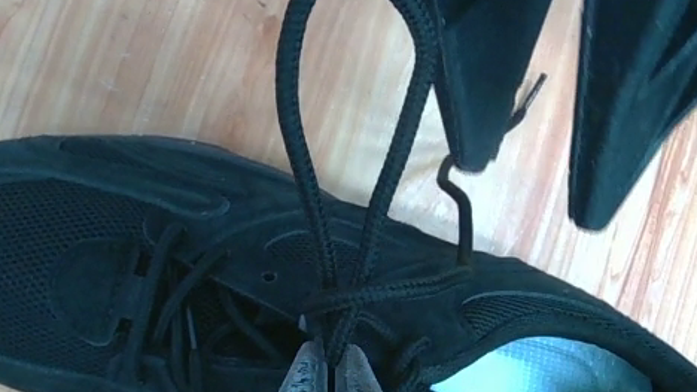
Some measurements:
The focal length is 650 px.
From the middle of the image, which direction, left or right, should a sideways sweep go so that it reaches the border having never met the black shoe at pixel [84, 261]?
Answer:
Right
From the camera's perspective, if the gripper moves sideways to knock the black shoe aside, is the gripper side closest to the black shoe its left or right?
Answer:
Left
